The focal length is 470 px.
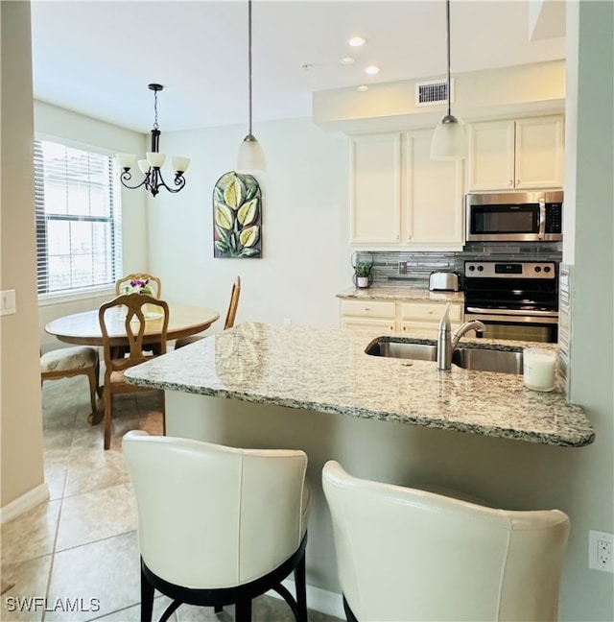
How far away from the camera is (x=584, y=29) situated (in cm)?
135

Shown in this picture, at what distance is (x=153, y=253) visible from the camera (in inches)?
231

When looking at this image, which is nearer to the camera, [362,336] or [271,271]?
[362,336]

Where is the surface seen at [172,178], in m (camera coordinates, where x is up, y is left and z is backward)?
(1.63, 1.65, -5.74)

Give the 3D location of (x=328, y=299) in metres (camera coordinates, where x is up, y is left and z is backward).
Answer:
(0.13, -0.23, -5.03)

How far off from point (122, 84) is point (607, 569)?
4411 mm

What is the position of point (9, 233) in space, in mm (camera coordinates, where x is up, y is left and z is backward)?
(378, 1460, -2295)

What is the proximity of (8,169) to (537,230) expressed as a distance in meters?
3.58

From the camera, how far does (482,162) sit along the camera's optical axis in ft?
12.6

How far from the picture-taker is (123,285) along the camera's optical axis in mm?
4453

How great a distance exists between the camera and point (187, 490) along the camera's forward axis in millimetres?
1254

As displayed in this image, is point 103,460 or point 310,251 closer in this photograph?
point 103,460

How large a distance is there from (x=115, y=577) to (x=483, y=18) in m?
3.50

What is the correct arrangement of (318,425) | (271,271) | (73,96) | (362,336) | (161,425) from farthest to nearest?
(271,271), (73,96), (161,425), (362,336), (318,425)

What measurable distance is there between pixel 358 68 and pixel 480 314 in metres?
2.14

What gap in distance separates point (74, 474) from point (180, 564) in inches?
73.6

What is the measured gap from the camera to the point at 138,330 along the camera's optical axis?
3430 mm

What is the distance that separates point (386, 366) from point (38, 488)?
2.04m

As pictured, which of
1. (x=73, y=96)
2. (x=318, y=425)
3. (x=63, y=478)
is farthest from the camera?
(x=73, y=96)

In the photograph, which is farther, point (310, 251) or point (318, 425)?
point (310, 251)

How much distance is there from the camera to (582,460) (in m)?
1.41

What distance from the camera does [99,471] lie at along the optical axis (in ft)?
9.42

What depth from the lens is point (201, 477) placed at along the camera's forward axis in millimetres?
1233
